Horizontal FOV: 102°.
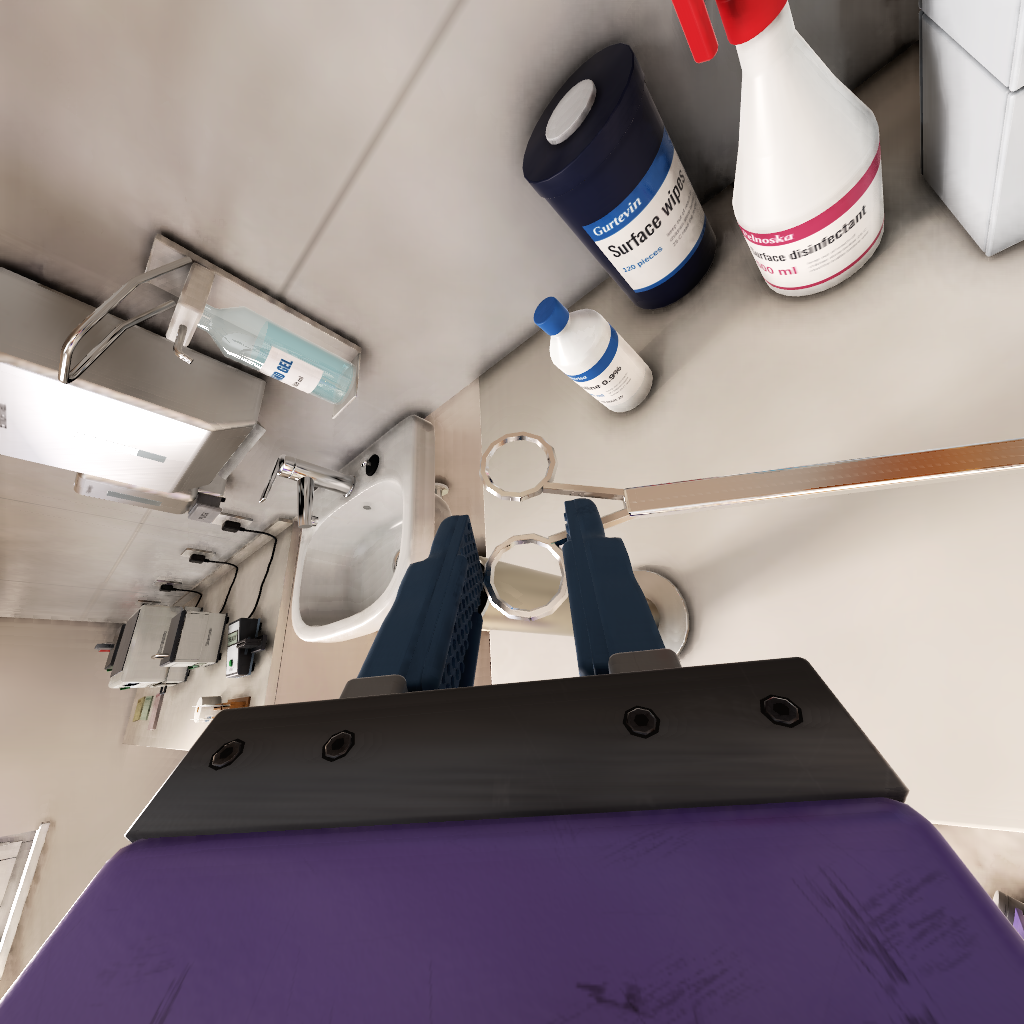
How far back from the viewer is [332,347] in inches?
25.54

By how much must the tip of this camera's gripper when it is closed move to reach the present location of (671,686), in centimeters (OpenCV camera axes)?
(1.9, 1.5, -9.3)

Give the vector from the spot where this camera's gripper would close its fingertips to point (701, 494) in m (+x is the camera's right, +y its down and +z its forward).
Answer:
(0.067, -0.017, 0.002)

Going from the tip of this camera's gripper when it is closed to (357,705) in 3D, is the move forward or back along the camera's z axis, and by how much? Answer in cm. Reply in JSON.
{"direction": "back", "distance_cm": 8.7}

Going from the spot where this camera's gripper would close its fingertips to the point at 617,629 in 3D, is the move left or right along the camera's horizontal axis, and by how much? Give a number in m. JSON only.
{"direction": "right", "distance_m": 0.018}

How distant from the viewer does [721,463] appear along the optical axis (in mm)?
410

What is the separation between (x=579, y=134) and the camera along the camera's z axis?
1.164 ft

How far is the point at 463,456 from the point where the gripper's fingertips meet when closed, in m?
0.87

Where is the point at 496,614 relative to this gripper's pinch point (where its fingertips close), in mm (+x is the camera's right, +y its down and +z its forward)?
(-13, 53, 103)

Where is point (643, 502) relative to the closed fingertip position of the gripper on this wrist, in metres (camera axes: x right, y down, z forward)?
(0.046, -0.014, 0.004)

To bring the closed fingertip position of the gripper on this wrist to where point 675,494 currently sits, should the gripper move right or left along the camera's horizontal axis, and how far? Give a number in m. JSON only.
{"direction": "right", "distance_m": 0.058}

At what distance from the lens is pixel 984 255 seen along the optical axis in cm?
31.4

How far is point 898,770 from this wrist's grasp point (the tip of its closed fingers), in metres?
0.33

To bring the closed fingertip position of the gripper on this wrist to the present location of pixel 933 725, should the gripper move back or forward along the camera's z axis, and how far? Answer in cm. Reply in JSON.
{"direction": "forward", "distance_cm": 11.9}

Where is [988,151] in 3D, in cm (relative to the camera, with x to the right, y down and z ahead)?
(29.8, -22.6, 26.0)

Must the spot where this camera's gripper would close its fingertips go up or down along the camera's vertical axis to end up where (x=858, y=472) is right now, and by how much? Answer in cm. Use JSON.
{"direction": "up", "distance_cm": 2.5}

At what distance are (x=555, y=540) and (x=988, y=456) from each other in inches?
6.01

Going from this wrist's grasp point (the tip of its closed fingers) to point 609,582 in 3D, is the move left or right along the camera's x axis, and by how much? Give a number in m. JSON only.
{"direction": "right", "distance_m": 0.020}
